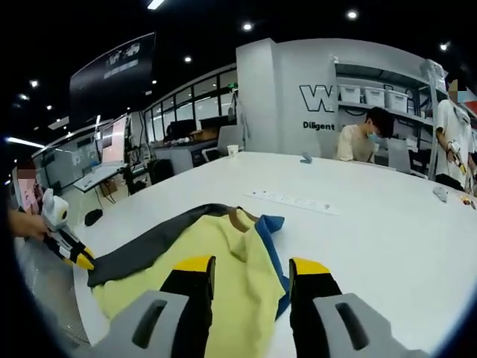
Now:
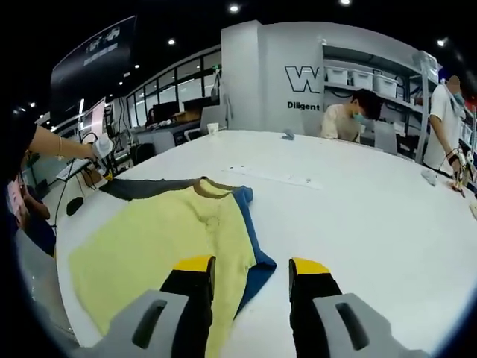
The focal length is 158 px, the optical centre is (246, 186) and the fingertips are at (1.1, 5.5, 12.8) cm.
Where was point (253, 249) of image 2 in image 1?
[280, 280]
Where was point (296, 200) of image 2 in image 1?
[316, 226]
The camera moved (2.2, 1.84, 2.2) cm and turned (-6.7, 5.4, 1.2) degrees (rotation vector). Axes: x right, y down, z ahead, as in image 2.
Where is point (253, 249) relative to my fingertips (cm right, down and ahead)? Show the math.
Match in image 1: (280, 280)
Lens distortion: too large to triangulate
Depth ≈ 21.5 cm
Right of the camera ≈ 1.0 cm
Down from the camera ≈ 9.1 cm
Offset = (right, down, depth) − fingertips = (1.0, 9.1, 21.5) − (1.1, 5.5, 12.8) = (-0.1, 3.6, 8.7) cm
Is that point where the fingertips would close? no
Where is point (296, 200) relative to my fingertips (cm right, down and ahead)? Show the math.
Match in image 1: (316, 226)
Lens distortion: small
Corrected for the turn = (316, 226) rotated by (6.7, -5.4, -1.2) degrees = (298, 205)
Parallax in y = 205 − 200 = 5 px, too small to triangulate
Depth ≈ 32.7 cm
Right of the camera ≈ 10.7 cm
Down from the camera ≈ 2.9 cm
Offset = (right, down, depth) − fingertips = (10.7, 2.9, 32.7) − (1.1, 5.5, 12.8) = (9.6, -2.6, 19.9) cm
Is that point where the fingertips would close? no
